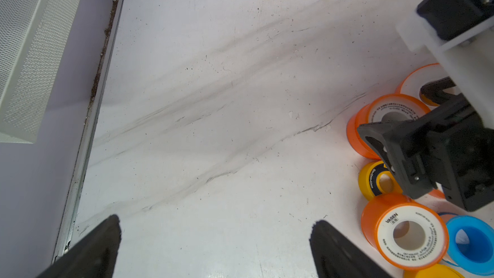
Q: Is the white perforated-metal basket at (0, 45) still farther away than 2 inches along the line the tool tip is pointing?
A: Yes
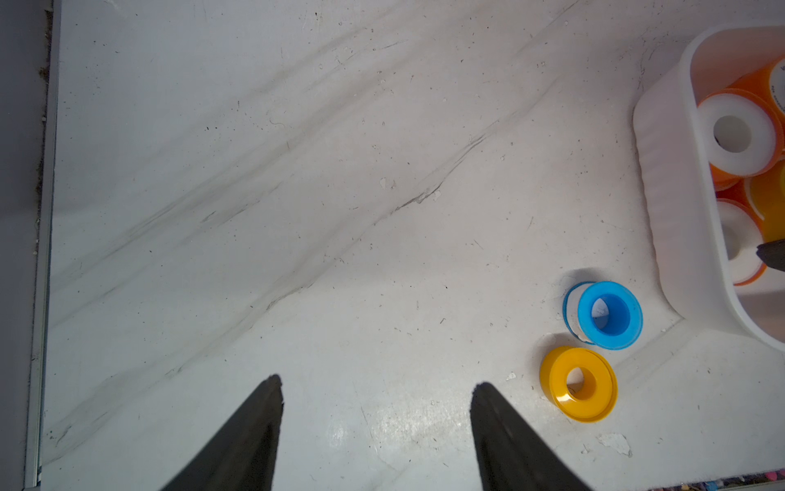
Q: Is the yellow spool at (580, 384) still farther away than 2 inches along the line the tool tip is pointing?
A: Yes
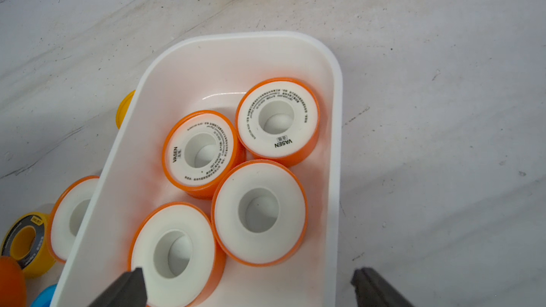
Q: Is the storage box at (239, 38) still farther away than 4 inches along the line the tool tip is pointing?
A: Yes
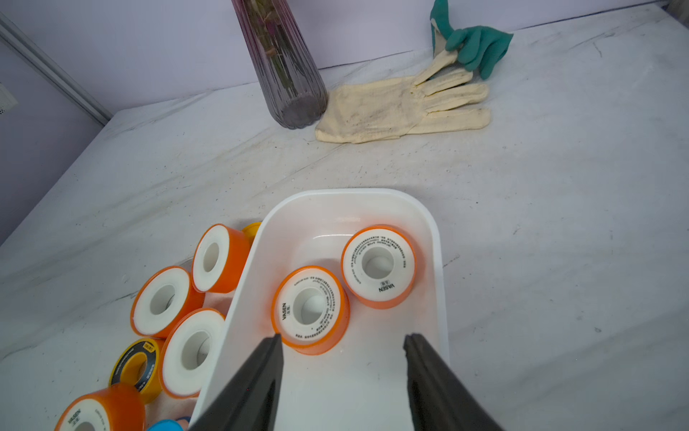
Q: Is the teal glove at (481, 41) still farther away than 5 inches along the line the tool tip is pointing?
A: Yes
